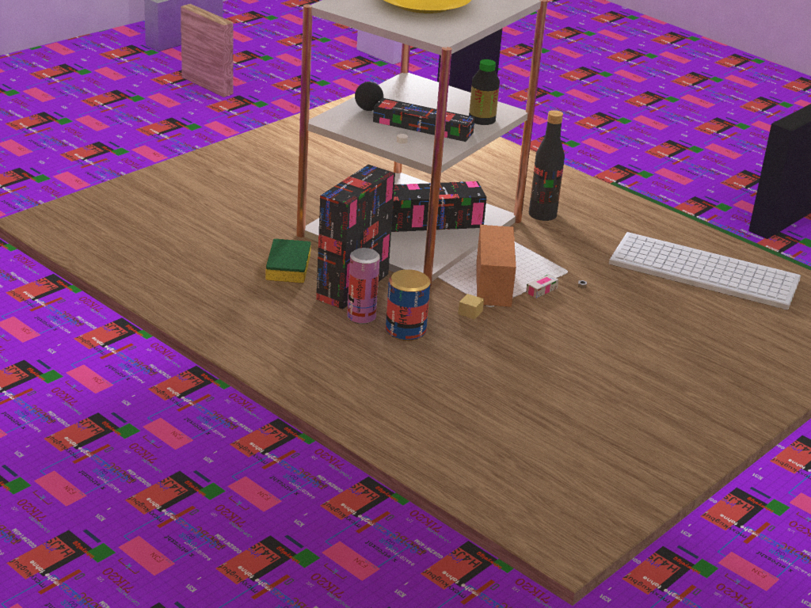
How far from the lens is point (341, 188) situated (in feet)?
8.573

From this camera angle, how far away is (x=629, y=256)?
288.8cm

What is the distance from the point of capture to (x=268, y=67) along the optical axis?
18.730 ft

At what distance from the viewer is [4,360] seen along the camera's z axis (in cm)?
386.2

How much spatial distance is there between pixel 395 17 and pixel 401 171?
0.559m

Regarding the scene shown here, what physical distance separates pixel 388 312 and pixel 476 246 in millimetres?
377

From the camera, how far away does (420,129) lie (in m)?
2.771

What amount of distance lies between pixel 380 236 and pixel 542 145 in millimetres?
457

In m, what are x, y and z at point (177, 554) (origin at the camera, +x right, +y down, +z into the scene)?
(-0.511, 0.563, 3.253)

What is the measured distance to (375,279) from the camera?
8.518 ft

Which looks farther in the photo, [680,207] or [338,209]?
[680,207]

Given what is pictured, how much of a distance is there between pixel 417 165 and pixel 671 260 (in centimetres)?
57.6

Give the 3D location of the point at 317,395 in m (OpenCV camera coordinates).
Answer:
(-0.148, 0.154, 2.437)

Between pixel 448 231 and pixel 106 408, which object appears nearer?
pixel 448 231

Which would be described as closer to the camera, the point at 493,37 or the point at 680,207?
the point at 493,37

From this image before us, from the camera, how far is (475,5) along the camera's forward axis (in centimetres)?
272.3

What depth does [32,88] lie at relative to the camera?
212.27 inches
